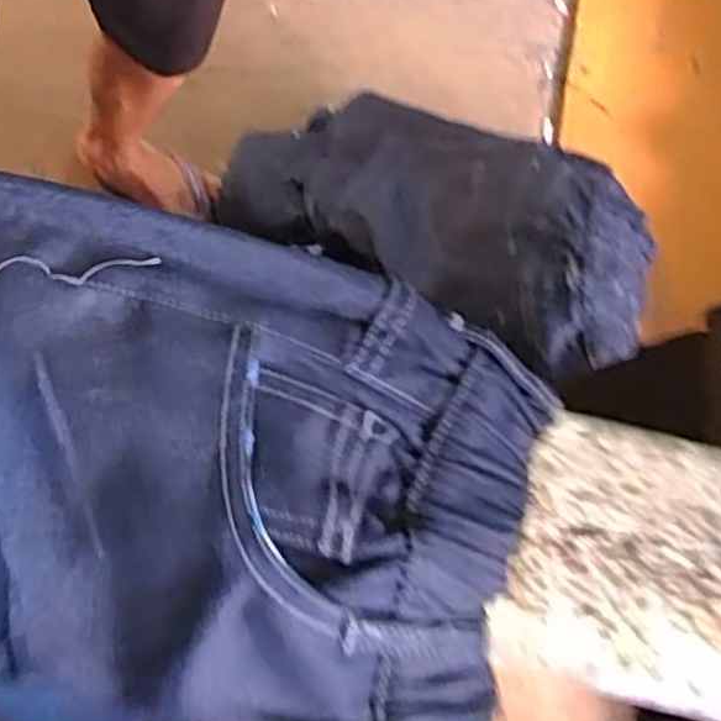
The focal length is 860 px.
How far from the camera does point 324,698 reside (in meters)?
0.309

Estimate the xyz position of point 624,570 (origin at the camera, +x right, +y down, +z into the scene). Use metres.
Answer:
(0.090, 0.073, 0.368)

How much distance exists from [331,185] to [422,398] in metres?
0.864

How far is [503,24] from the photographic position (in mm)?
1456

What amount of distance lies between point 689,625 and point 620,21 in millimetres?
1341

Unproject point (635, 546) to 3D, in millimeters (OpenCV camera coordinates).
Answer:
(96, 64, 371)

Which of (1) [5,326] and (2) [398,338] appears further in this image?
(2) [398,338]

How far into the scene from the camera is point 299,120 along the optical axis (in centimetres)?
125.9

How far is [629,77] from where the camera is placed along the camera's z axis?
1.470m

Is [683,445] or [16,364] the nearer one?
[16,364]

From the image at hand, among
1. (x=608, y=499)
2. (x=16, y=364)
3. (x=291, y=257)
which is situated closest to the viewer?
(x=16, y=364)

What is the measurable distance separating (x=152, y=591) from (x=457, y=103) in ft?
3.884

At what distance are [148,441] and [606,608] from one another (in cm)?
17.9

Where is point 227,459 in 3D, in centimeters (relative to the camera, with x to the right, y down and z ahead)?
(-4.6, 3.2, 29.6)

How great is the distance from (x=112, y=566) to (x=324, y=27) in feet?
4.023

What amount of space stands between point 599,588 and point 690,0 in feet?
4.684

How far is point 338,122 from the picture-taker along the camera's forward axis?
1.227 meters

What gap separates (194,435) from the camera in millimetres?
297

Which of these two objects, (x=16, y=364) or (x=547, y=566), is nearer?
(x=16, y=364)

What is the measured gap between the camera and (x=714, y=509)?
1.257 ft

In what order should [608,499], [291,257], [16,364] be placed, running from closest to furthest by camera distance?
[16,364] < [291,257] < [608,499]

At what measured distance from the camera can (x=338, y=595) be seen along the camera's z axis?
0.304 metres

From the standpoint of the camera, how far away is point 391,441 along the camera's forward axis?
33.4 cm
